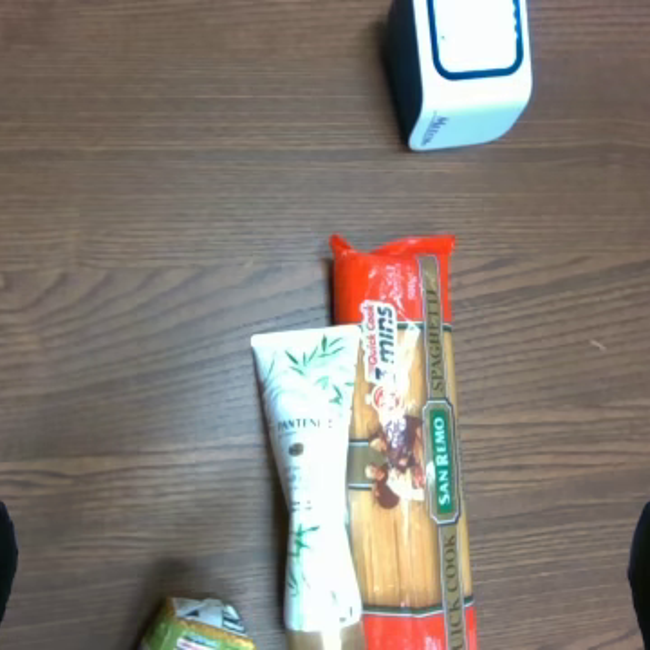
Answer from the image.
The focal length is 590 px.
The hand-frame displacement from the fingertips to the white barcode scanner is 10.2 centimeters to the right, 6.3 centimeters up and 38.5 centimeters forward.
